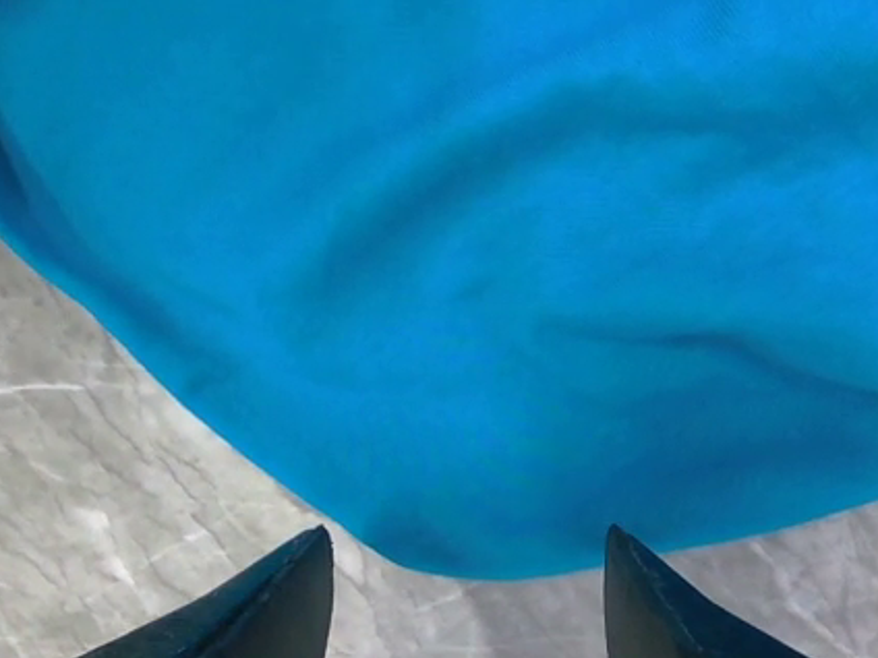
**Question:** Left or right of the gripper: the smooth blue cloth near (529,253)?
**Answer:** Right

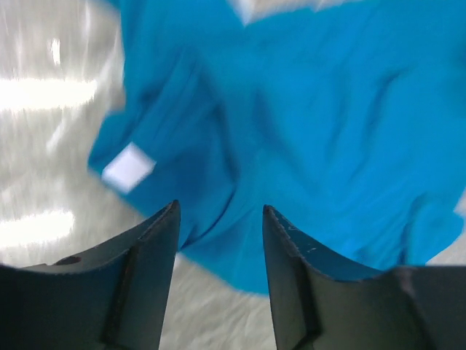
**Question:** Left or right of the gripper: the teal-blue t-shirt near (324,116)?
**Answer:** Right

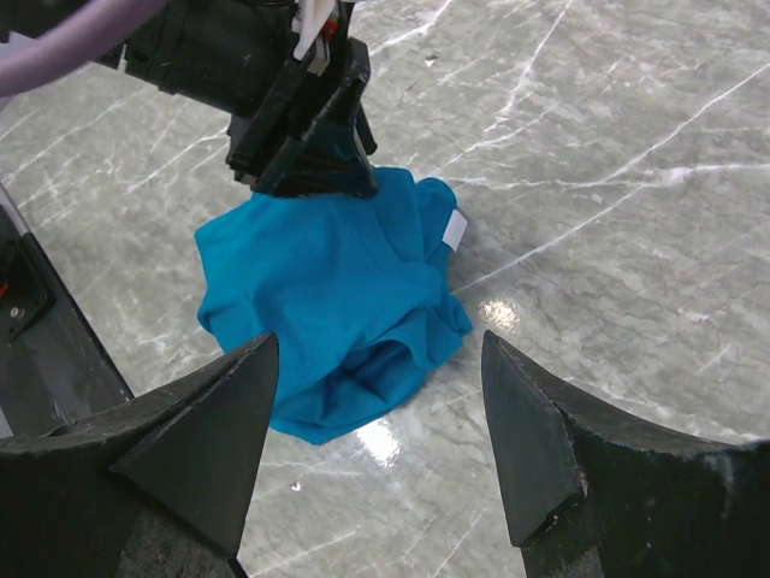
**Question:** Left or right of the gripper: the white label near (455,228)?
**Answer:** Right

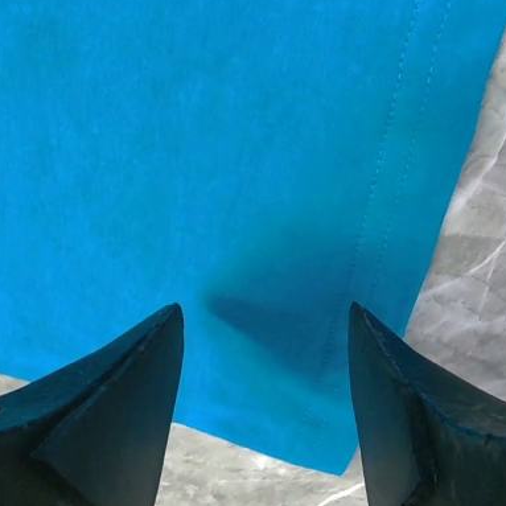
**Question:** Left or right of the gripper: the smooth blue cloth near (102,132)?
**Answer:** Left

